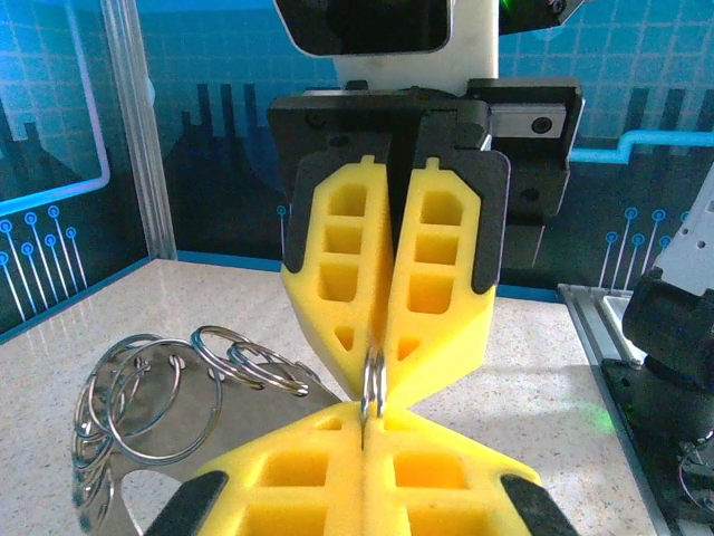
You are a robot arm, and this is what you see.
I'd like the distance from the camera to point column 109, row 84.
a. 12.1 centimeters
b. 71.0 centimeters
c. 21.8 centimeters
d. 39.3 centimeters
b

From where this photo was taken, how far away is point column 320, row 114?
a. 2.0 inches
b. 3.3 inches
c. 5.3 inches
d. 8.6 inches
c

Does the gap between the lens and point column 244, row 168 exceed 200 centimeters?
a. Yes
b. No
b

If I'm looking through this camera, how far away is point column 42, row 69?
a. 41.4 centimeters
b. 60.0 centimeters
b

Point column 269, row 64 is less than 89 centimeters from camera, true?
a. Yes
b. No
a

